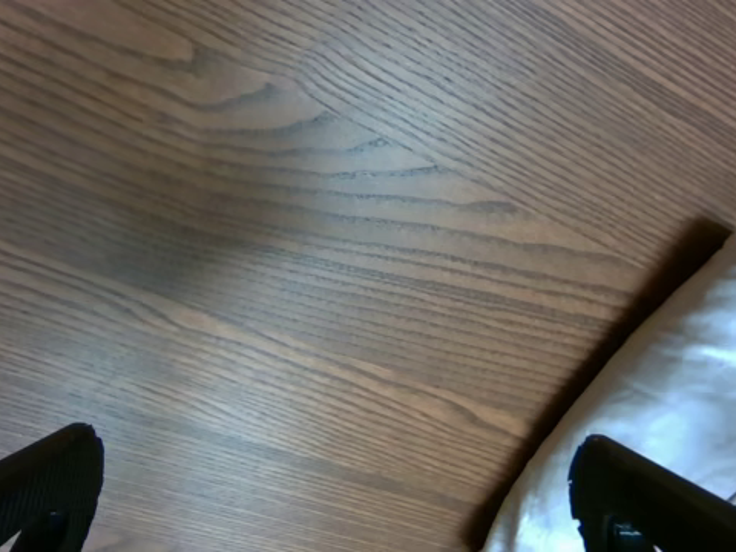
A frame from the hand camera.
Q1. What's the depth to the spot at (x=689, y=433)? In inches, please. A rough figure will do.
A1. roughly 13 in

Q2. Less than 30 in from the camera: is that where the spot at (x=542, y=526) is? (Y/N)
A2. Y

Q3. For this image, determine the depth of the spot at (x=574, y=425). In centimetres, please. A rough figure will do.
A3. roughly 31 cm

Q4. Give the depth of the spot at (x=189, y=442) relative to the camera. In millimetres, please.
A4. roughly 289 mm

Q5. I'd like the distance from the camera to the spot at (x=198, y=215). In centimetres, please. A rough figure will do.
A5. roughly 25 cm

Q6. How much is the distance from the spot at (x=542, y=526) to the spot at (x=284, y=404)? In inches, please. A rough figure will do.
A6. roughly 7 in

